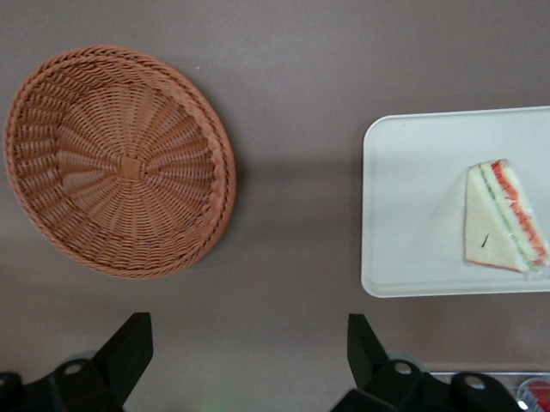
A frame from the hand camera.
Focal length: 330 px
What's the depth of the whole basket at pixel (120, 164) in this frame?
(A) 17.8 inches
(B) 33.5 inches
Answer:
A
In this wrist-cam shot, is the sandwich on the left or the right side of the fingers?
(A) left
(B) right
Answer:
B
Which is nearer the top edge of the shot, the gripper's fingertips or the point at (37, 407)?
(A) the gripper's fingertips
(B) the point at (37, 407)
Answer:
A
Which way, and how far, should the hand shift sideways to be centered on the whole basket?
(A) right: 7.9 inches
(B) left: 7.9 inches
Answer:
B
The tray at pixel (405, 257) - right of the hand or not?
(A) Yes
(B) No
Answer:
A
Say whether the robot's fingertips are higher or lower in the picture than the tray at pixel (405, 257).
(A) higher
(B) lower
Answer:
B
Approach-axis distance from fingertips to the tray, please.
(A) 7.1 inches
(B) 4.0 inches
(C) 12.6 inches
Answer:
C
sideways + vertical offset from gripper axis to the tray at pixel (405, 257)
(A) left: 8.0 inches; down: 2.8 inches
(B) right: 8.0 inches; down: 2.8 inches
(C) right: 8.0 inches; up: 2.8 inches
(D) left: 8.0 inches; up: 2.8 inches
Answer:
B
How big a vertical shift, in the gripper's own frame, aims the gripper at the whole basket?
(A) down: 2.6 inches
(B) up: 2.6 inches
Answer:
B
